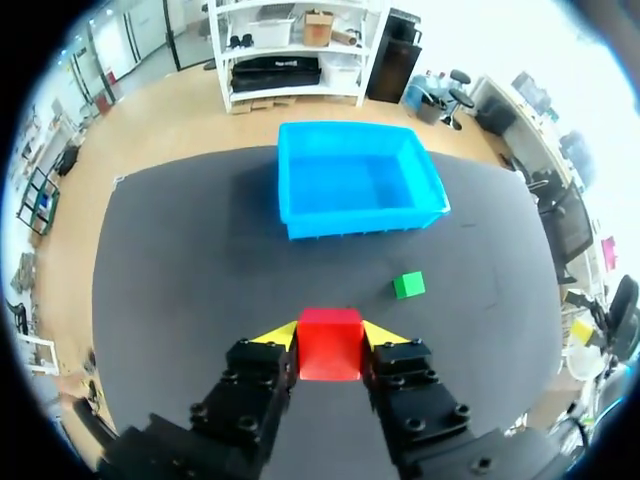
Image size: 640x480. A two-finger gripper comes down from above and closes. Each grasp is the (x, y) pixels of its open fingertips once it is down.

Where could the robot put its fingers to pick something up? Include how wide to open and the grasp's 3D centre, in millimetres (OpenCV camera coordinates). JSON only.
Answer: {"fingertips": [[390, 272], [421, 300]], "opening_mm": 62, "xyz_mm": [107, 59, 277]}

